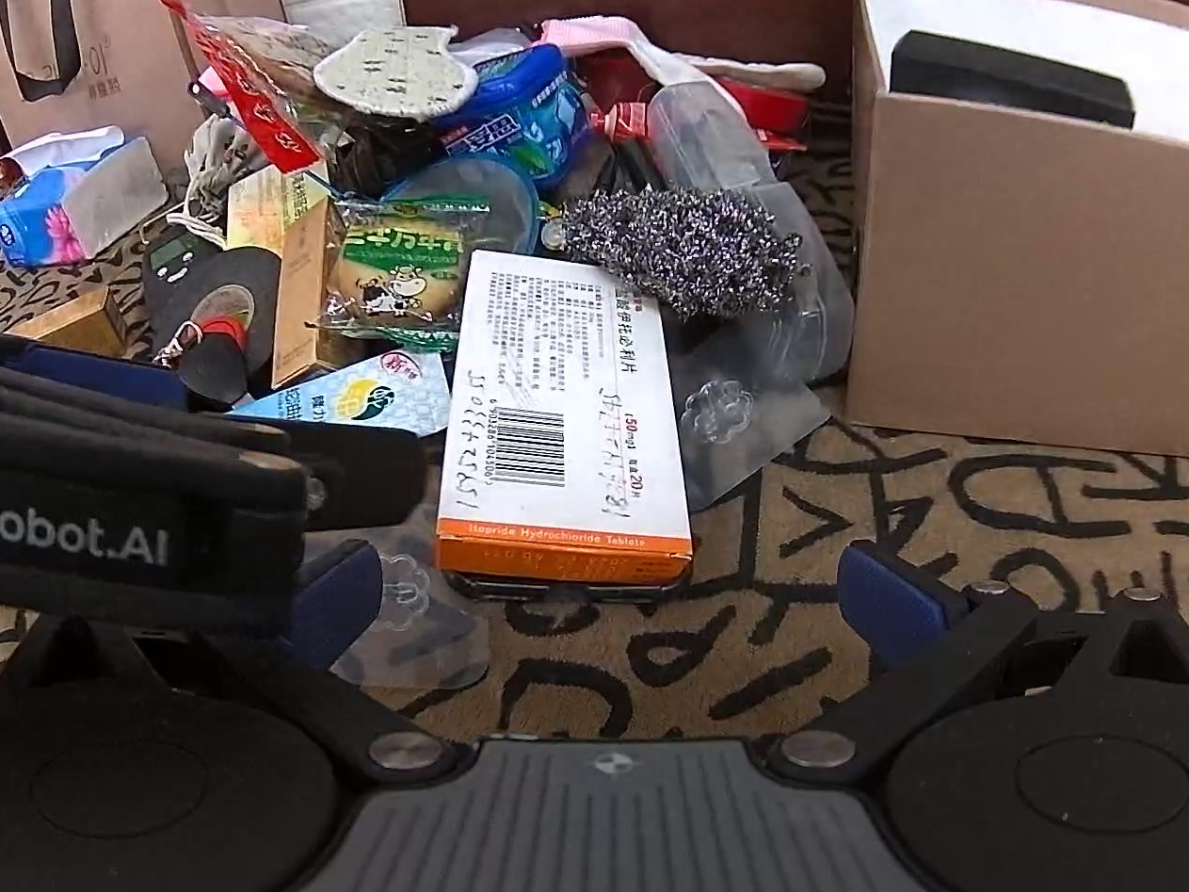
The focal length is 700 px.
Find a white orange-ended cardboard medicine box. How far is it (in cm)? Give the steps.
Pixel: (560, 414)
Edge pixels: (450, 414), (679, 440)
Span in the image = sqrt((679 - 450)**2 + (440 - 414)**2) = 230 px
True span ~ 6.7 cm
Depth = focal length * true span / span in the image = 700 * 6.7 / 230 = 20.4 cm
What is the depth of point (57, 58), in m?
0.387
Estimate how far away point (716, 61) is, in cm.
36.9
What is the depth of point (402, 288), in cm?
27.4
